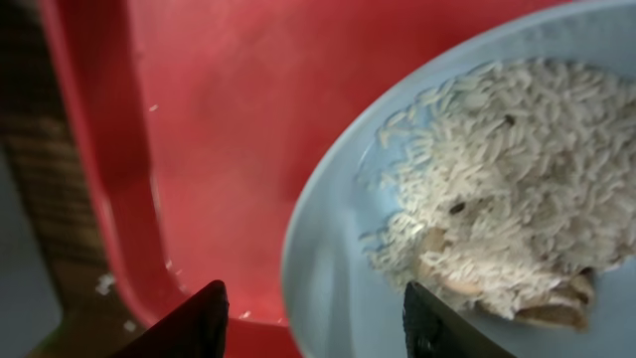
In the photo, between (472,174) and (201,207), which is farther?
(201,207)

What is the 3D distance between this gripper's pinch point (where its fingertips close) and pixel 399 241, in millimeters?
37

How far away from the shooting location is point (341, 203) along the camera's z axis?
0.344 ft

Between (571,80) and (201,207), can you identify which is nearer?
(571,80)

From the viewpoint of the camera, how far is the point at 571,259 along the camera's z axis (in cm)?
10.0

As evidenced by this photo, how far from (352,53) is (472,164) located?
5.0 cm

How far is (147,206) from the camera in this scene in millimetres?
123

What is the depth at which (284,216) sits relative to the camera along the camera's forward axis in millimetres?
124

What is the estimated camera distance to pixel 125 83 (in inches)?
4.06

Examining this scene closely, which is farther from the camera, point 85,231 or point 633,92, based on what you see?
point 85,231

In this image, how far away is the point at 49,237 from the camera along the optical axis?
141 millimetres

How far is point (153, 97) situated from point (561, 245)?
0.462 feet

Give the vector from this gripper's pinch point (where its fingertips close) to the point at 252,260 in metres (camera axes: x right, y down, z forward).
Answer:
(-0.026, -0.001, 0.040)

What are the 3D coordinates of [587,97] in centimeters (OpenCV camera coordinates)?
(7.2, -2.1, 8.4)

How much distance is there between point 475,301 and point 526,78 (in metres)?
0.076

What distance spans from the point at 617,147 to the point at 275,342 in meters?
0.143

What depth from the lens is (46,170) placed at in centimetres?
12.7

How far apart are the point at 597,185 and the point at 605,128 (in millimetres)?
16

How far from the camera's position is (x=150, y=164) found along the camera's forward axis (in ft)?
0.389

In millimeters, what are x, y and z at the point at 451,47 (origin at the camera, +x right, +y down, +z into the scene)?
(41, -39, 95)

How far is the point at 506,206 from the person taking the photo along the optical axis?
0.324 feet

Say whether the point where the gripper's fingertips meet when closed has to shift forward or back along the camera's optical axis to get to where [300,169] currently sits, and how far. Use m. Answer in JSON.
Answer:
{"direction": "forward", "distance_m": 0.021}

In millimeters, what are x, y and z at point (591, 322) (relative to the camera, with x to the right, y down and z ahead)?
(89, 47, 103)

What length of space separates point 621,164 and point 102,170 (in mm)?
153

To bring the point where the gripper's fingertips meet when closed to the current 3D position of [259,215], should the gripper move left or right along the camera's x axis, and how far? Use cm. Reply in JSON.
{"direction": "left", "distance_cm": 2.1}
